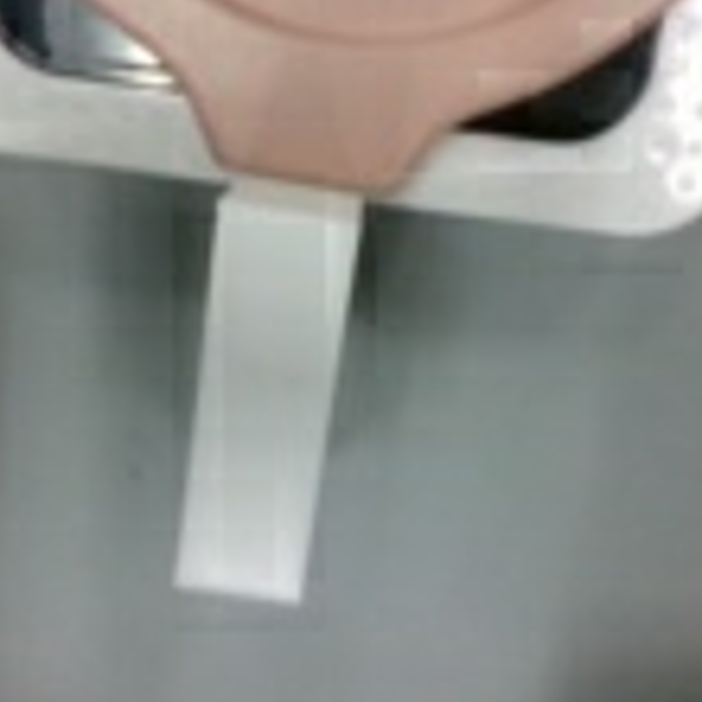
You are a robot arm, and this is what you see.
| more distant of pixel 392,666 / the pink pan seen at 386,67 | pixel 392,666 |
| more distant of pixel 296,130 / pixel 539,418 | pixel 539,418 |
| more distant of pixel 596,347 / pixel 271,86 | pixel 596,347 |
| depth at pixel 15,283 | 218 mm |
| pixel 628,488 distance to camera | 223 mm |
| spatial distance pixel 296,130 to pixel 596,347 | 95 mm |
